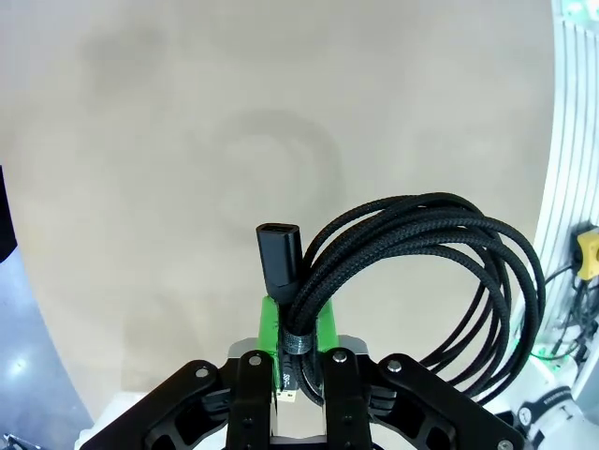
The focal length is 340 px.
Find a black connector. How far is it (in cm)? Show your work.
Location: (278, 252)
Endpoints: (276, 223), (288, 303)
Size in pixels = √((288 − 276)² + (303 − 223)²) = 81 px
True size ≈ 3.3 cm
Distance from the camera = focal length × true size ÷ size in pixels = 340 × 3.3 ÷ 81 = 13.9 cm
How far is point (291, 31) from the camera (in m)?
0.245
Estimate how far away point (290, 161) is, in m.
0.285
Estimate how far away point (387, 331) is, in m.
0.353
